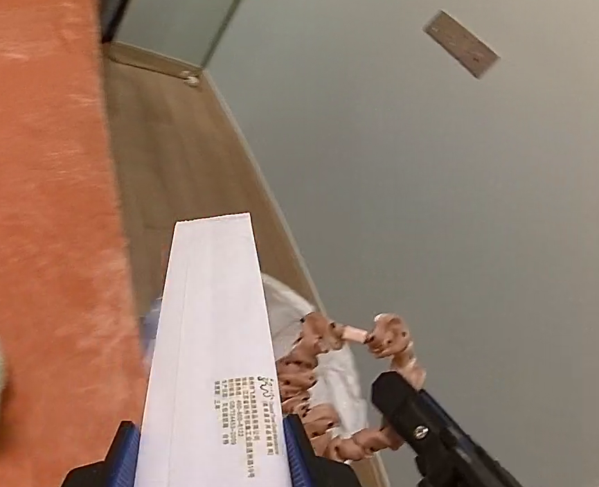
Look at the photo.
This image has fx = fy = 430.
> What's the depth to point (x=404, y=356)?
18.1 cm.
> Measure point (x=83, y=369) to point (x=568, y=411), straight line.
93.5 cm.
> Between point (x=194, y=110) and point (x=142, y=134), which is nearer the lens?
Point (x=142, y=134).
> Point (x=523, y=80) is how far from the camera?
91.6 cm.
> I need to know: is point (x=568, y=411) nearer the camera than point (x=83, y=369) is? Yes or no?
No.
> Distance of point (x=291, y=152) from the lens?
152.2 cm.
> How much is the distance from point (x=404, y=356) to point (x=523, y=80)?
102.2 cm.
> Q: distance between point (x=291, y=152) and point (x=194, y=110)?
62.4 cm.
